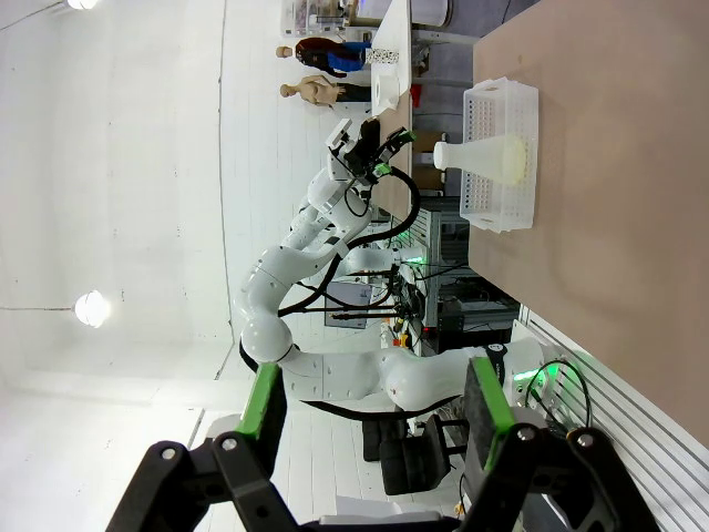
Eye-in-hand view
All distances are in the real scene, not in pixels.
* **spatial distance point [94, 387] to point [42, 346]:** 144 cm
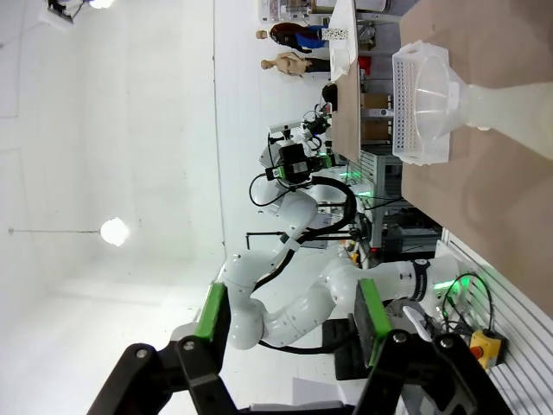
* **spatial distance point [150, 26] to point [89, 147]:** 209 cm
